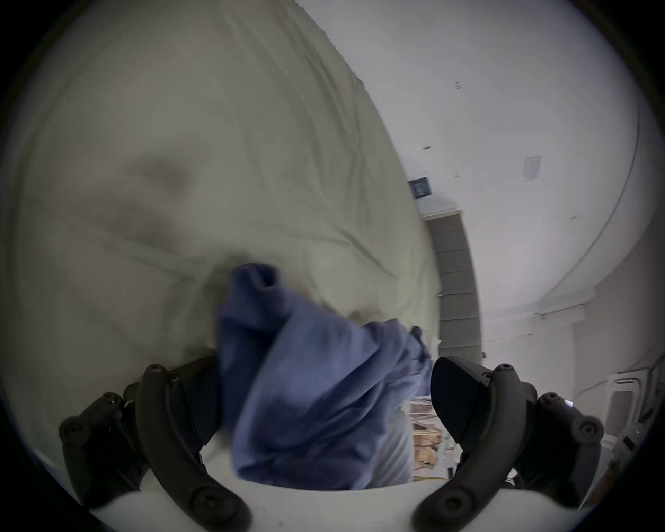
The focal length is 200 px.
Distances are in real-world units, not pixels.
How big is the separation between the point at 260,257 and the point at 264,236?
13 millimetres

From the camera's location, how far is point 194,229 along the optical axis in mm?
74

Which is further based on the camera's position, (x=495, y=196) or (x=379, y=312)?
(x=495, y=196)

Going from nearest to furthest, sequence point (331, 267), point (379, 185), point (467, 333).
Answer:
point (331, 267), point (379, 185), point (467, 333)

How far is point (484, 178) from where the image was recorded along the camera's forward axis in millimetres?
1021

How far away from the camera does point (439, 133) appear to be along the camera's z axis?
2.789 ft

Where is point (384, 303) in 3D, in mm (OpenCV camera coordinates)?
(82, 58, 301)

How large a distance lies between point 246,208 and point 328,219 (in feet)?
0.309

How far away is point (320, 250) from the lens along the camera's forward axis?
166 millimetres

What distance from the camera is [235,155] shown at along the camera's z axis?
0.307 feet

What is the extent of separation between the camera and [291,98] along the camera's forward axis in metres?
0.141

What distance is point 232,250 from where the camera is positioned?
0.092m

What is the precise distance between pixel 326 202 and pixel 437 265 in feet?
4.108

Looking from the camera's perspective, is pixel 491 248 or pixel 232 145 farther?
pixel 491 248

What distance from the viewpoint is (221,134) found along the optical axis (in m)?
0.084

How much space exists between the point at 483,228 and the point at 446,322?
1094 mm

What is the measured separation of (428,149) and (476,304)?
0.987 metres

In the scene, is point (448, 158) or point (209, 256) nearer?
point (209, 256)

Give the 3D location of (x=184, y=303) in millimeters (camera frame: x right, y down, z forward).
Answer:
(-63, 15, 67)

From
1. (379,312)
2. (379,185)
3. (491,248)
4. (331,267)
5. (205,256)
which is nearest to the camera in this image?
(205,256)

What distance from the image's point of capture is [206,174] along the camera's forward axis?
0.078 meters

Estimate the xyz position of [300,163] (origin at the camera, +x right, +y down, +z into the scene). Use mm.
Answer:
(-27, -85, 147)

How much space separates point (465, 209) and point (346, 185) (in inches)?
61.85
